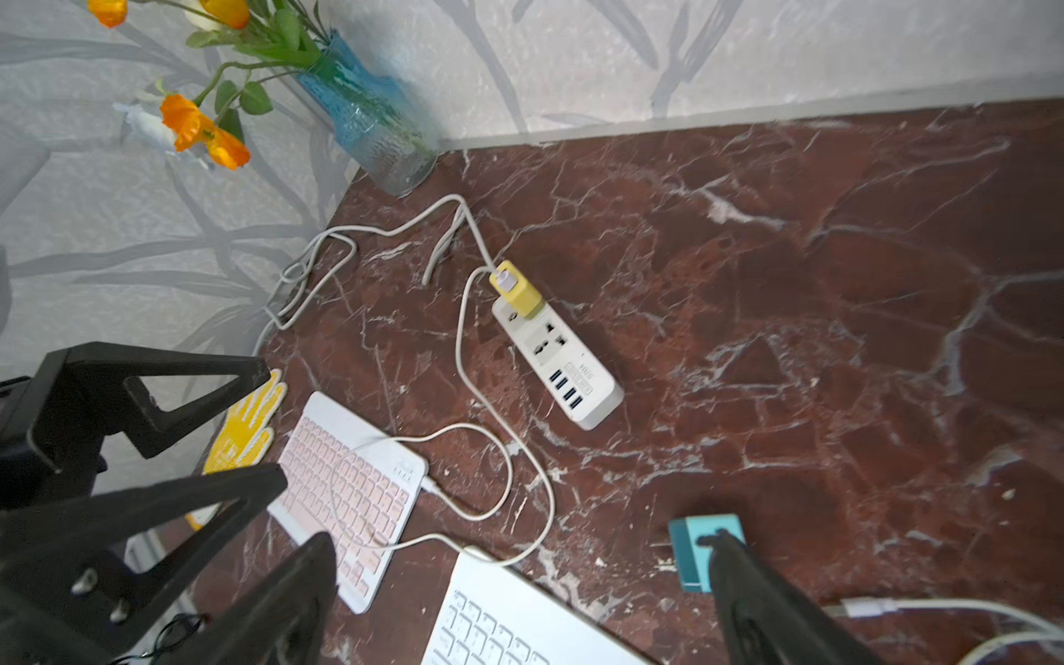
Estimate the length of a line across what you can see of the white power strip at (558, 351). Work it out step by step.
Physical size ≈ 4.9 cm
Edge pixels: (535, 371), (577, 336)
Apparent size = √((577 − 535)² + (371 − 336)²) = 55 px
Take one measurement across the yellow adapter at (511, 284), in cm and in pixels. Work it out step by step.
Physical size ≈ 5.6 cm
Edge pixels: (497, 269), (537, 311)
Apparent size = √((537 − 497)² + (311 − 269)²) = 58 px
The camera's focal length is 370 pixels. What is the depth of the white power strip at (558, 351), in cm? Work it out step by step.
Distance = focal length × physical size ÷ apparent size = 370 × 4.9 ÷ 55 = 33.0 cm
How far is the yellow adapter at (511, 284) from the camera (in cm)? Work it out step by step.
Distance = focal length × physical size ÷ apparent size = 370 × 5.6 ÷ 58 = 35.7 cm
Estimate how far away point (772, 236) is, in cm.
32.8
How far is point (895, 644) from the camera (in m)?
0.212
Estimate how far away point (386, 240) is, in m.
0.606
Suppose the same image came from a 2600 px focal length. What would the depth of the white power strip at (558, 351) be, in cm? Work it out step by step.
Distance = focal length × physical size ÷ apparent size = 2600 × 4.9 ÷ 55 = 231.6 cm
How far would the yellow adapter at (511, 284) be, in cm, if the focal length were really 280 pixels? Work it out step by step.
Distance = focal length × physical size ÷ apparent size = 280 × 5.6 ÷ 58 = 27.0 cm
